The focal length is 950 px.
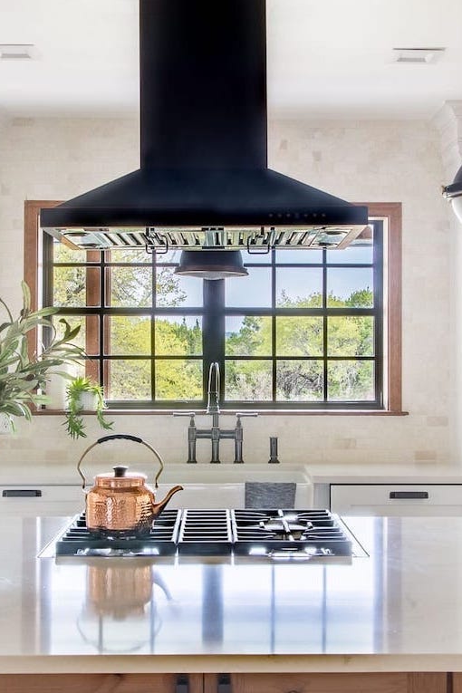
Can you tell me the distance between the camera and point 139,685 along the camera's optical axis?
5.85ft

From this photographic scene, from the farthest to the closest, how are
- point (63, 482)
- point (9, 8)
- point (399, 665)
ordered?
point (63, 482), point (9, 8), point (399, 665)

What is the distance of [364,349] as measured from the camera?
5388 millimetres

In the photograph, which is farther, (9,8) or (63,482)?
(63,482)

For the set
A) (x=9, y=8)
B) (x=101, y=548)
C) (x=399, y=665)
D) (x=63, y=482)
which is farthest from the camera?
(x=63, y=482)

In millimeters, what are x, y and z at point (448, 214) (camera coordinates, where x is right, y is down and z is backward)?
(1186, -719, -5203)

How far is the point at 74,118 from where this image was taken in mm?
5145

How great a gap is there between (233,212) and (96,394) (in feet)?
8.74

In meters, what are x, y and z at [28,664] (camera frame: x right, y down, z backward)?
(-0.36, 0.57, -1.67)

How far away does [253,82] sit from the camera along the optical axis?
2.78 meters

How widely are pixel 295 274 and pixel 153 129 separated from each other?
2.68 m

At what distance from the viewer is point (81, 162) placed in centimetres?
516

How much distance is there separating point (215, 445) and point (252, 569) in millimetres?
2652

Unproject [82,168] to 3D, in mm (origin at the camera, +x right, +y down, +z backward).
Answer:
(-807, -972, -5162)

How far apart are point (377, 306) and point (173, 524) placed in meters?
2.74

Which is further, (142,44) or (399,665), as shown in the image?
(142,44)

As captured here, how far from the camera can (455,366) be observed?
16.8ft

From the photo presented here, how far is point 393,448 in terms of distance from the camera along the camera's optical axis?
5197mm

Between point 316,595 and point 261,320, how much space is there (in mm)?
3336

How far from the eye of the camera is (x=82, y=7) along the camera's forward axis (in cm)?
351

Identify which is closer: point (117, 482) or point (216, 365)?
point (117, 482)

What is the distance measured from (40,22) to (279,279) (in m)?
2.15

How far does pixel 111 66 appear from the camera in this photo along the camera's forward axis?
4242 mm
